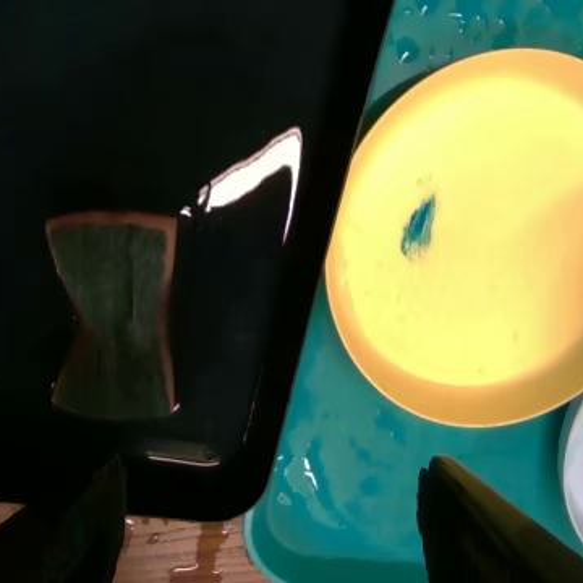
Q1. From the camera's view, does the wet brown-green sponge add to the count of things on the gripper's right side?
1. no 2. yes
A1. 1

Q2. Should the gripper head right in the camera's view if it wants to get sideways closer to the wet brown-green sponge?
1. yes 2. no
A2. 2

